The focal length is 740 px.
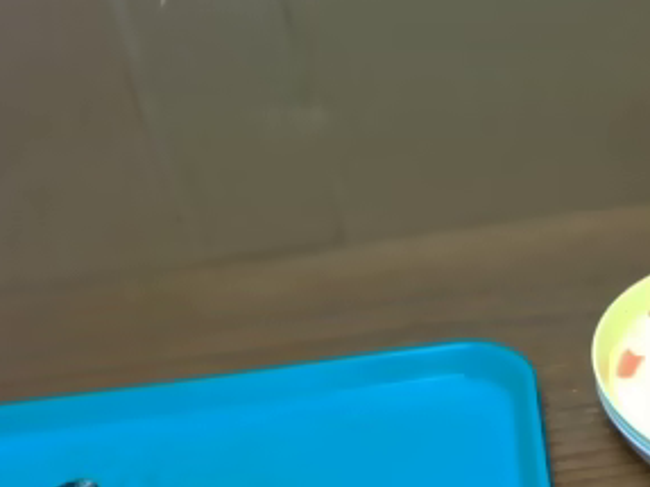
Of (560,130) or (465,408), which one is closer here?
(465,408)

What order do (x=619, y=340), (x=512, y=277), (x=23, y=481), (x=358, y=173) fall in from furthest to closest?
(x=358, y=173), (x=512, y=277), (x=23, y=481), (x=619, y=340)

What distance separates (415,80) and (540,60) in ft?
0.327

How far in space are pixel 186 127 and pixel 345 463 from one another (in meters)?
0.363

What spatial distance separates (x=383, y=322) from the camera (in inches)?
20.16

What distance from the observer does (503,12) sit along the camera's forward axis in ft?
1.791

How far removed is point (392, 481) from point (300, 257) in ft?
1.036

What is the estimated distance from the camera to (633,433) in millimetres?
313

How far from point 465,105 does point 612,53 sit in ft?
0.397

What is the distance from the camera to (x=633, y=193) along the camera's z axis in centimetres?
57.3

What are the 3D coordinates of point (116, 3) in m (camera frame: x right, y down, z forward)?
(-0.161, -0.191, 0.624)

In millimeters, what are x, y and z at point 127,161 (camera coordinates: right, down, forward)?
(-166, -71, 680)

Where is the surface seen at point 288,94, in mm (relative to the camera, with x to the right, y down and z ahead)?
(-26, -122, 617)

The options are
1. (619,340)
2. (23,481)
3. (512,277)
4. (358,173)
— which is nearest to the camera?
(619,340)

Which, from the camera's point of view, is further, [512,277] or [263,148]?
[263,148]

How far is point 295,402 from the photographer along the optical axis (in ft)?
1.479

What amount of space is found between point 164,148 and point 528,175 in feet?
1.025

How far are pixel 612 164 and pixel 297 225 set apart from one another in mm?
276

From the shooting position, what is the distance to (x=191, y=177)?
67.0 centimetres

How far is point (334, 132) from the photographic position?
620 mm

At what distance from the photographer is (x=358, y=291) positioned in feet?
1.857

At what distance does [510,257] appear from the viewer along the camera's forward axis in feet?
1.798

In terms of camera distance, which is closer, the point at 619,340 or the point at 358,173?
the point at 619,340
